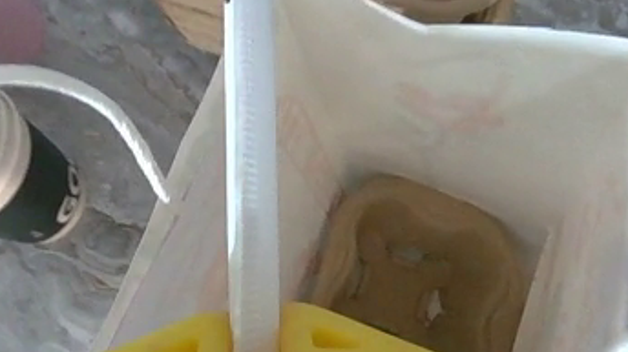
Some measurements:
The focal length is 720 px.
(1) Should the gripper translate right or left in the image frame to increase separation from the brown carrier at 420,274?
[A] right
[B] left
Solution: B
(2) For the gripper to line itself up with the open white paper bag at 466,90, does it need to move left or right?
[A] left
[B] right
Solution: B
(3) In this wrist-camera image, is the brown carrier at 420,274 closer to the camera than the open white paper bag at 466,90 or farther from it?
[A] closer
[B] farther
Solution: B
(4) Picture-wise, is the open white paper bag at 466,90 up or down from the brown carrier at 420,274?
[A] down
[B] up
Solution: B
